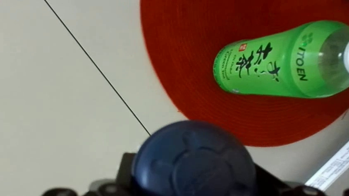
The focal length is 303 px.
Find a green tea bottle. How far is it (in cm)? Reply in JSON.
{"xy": [277, 64], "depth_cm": 26.7}
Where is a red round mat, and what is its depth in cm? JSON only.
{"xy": [178, 40], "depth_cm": 38.2}
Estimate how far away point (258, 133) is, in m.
0.422
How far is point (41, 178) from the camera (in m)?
0.382
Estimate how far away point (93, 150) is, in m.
0.387
